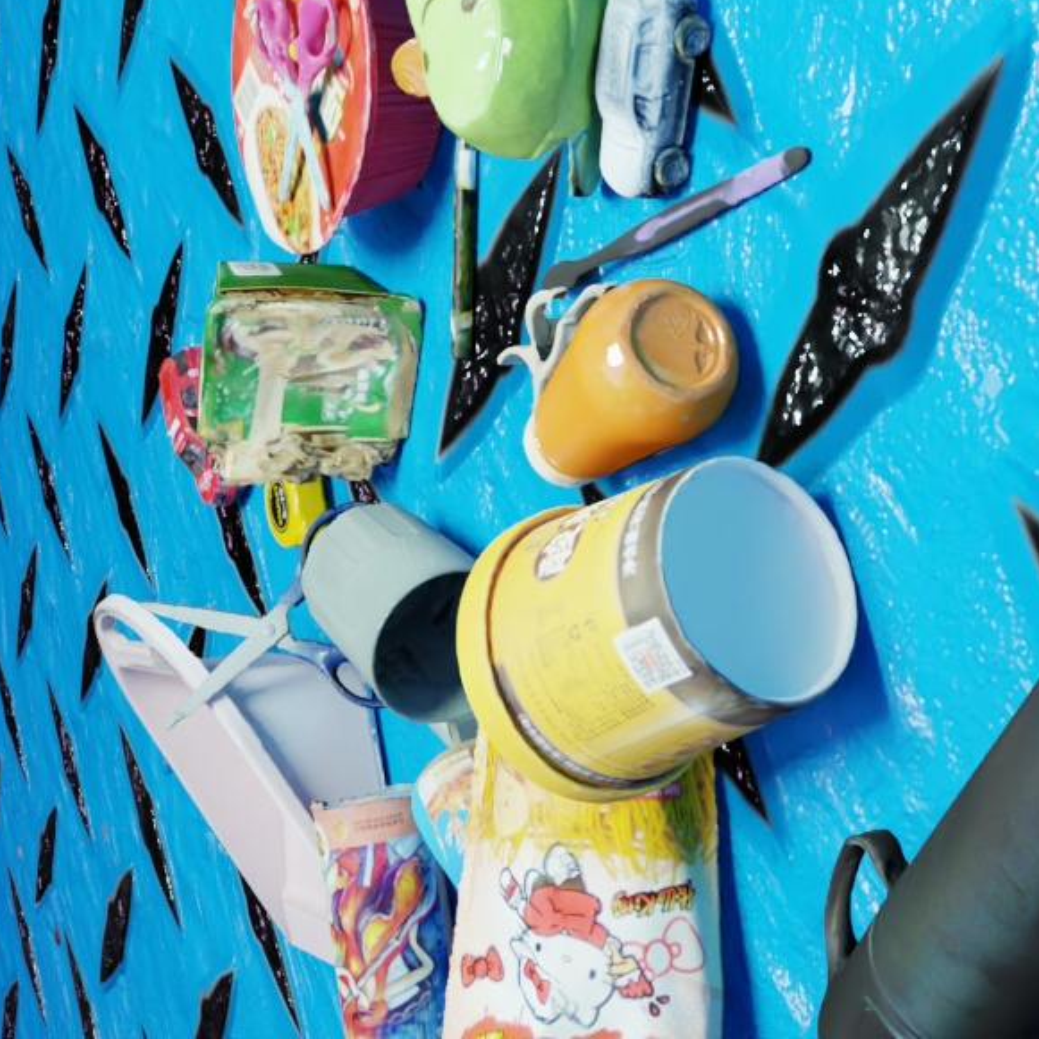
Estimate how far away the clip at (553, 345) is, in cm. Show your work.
Edges: (608, 283), (532, 394)
Actual size: about 6.1 cm
Apparent size = sqrt((608 - 532)^2 + (394 - 283)^2) = 135 px
Focal length: about 1640 px
Distance = focal length * actual size / apparent size = 1640 * 6.1 / 135 = 74.1 cm
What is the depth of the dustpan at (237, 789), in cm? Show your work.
Edges: (99, 602), (333, 957)
Actual size: about 26.6 cm
Apparent size = sqrt((333 - 99)^2 + (957 - 602)^2) = 425 px
Distance = focal length * actual size / apparent size = 1640 * 26.6 / 425 = 102.6 cm
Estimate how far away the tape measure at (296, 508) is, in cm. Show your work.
Edges: (296, 482), (296, 547)
Actual size: about 4.1 cm
Apparent size = 547 - 482 = 65 px
Distance = focal length * actual size / apparent size = 1640 * 4.1 / 65 = 103.4 cm
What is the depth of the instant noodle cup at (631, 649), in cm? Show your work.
Edges: (465, 694), (853, 574)
Actual size: about 15.3 cm
Apparent size = sqrt((853 - 465)^2 + (694 - 574)^2) = 406 px
Distance = focal length * actual size / apparent size = 1640 * 15.3 / 406 = 61.8 cm
